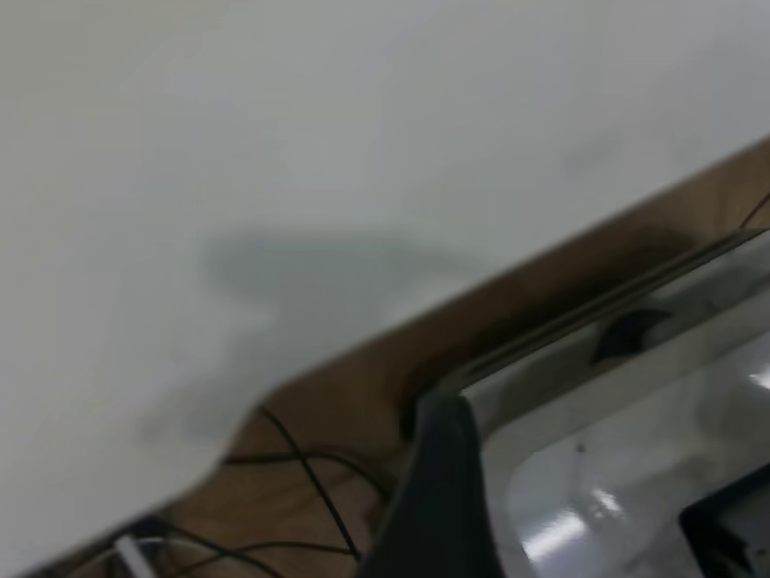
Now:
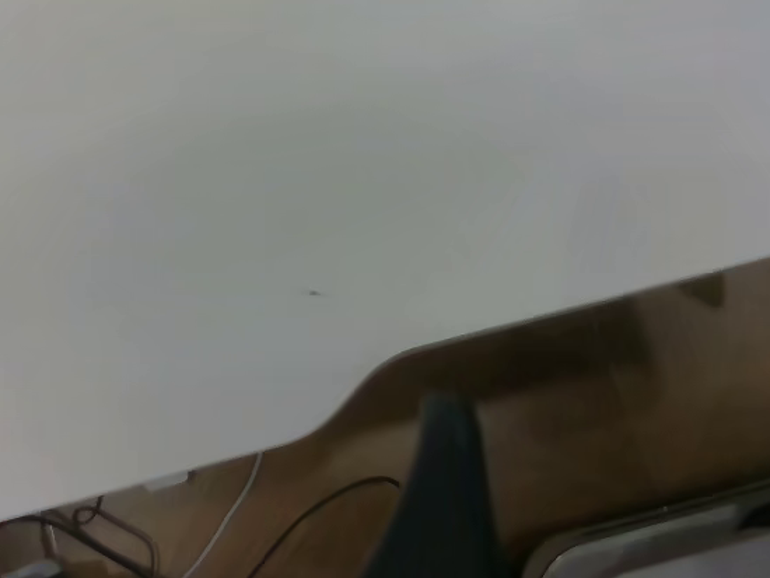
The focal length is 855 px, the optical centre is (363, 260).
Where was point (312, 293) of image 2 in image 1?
[170, 386]
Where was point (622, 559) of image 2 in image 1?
[504, 397]
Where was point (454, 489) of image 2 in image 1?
on the gripper
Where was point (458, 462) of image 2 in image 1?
on the gripper
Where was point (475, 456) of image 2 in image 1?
on the gripper
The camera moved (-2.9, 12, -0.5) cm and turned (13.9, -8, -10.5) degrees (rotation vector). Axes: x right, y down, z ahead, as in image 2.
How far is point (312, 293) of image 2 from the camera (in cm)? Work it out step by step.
Same point in image 1: (170, 386)
Lens distortion: small
Corrected for the turn = (170, 386) rotated by (-13.9, 8, 10.5) degrees = (244, 575)
Parallax in y = 575 − 293 = 282 px
Pixels from centre = 575 − 260 = 315 px
Depth = (focal length × move down − pixels from centre × move ahead) ÷ parallax = (855 × 12 − 315 × (-0.5)) ÷ 282 = (10260 − (-157.5)) ÷ 282 = 10417.5 ÷ 282 = 36.9 cm
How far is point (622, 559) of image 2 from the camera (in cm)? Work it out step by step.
Same point in image 1: (504, 397)
Lens distortion: small
Corrected for the turn = (504, 397) rotated by (-13.9, 8, 10.5) degrees = (595, 670)
Parallax in y = 670 − 559 = 111 px
Pixels from centre = 670 − 260 = 410 px
Depth = (focal length × move down − pixels from centre × move ahead) ÷ parallax = (855 × 12 − 410 × (-0.5)) ÷ 111 = (10260 − (-205)) ÷ 111 = 10465 ÷ 111 = 94.3 cm
